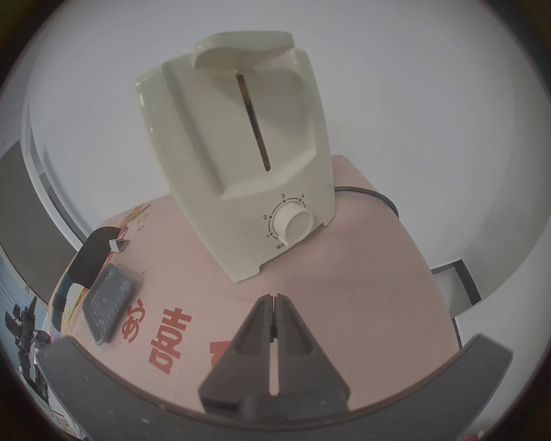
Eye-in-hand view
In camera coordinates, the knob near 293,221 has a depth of 10 cm.
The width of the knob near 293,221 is 3 cm.
